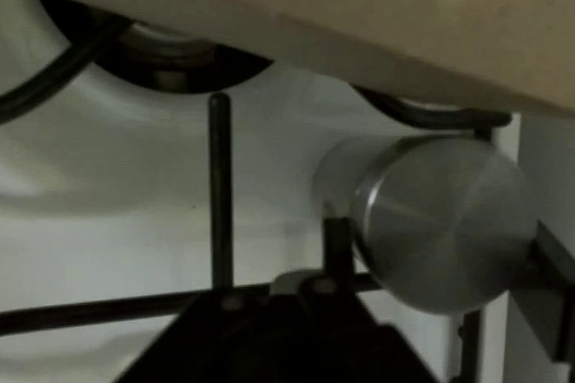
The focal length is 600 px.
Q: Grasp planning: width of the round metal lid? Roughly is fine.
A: 5cm
